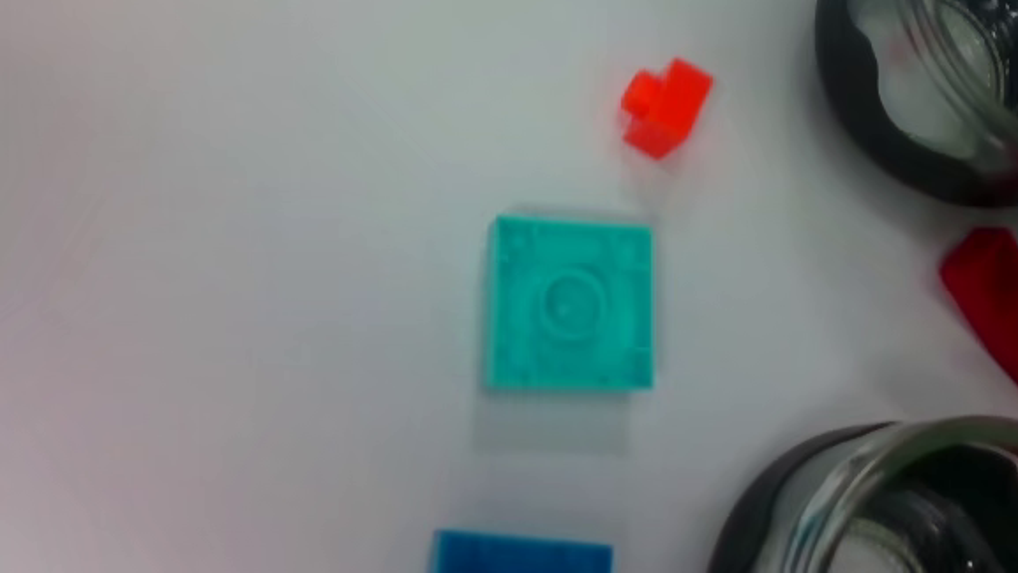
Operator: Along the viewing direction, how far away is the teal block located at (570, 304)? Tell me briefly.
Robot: 0.208 m from the camera.
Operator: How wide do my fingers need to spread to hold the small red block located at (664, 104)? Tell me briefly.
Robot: 0.015 m wide.
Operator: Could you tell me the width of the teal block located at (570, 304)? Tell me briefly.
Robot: 0.033 m
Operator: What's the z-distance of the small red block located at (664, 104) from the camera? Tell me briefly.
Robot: Roughly 0.218 m from the viewpoint.
